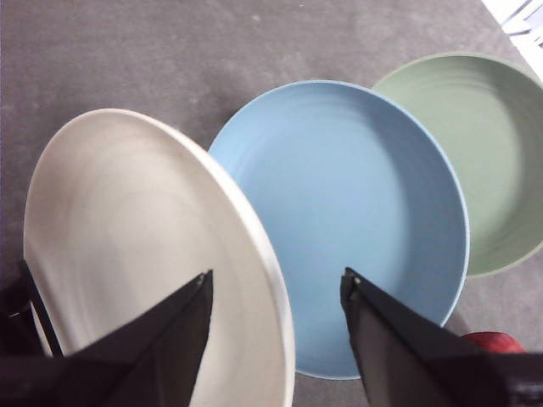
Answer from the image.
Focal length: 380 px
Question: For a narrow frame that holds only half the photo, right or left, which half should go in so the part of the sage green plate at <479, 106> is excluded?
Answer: left

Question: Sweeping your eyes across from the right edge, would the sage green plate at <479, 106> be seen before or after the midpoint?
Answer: before

